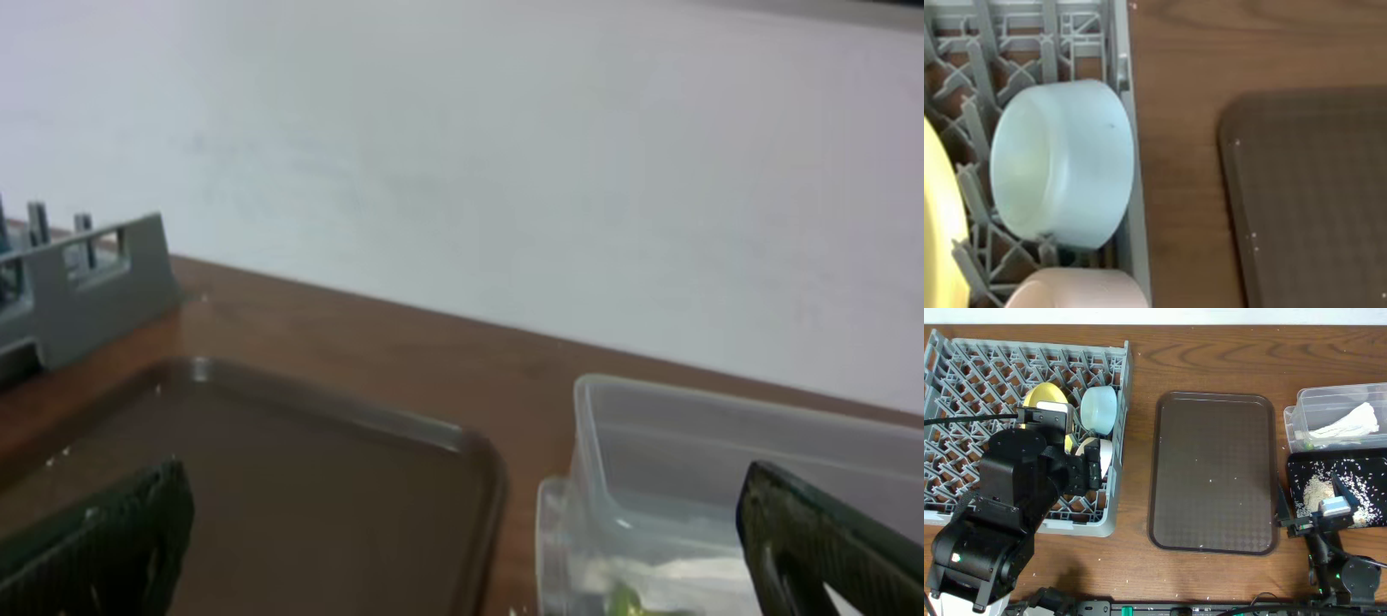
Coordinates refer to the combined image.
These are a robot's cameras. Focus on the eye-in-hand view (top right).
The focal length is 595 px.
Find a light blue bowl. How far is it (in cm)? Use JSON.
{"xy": [1063, 166], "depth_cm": 35.3}
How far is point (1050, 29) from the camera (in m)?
0.510
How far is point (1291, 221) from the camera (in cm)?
47.2
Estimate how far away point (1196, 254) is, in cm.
45.6
